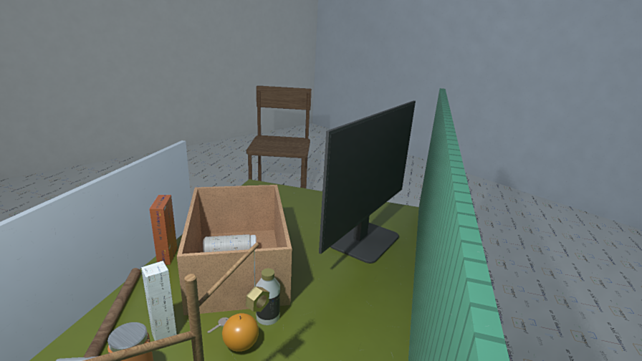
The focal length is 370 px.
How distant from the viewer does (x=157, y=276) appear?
76.0 cm

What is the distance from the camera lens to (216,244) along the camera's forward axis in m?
1.091

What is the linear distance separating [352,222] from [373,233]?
196 millimetres

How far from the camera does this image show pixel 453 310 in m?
0.358

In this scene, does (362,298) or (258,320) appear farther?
(362,298)

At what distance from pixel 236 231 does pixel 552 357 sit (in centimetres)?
151.2

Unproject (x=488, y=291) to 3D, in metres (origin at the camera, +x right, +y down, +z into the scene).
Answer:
(0.137, 0.091, 0.306)

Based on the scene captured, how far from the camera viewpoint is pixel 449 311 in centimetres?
38.2

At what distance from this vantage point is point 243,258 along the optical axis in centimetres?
62.9

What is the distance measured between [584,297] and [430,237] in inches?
74.36

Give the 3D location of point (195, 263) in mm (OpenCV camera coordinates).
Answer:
(-288, 190, 854)

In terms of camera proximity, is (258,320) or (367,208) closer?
(258,320)

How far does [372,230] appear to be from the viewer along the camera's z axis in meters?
1.304

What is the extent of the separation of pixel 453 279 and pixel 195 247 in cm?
85.9

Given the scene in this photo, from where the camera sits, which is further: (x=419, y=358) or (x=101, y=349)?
(x=101, y=349)

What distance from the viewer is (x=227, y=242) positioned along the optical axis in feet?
3.608

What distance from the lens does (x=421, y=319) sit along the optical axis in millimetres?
661
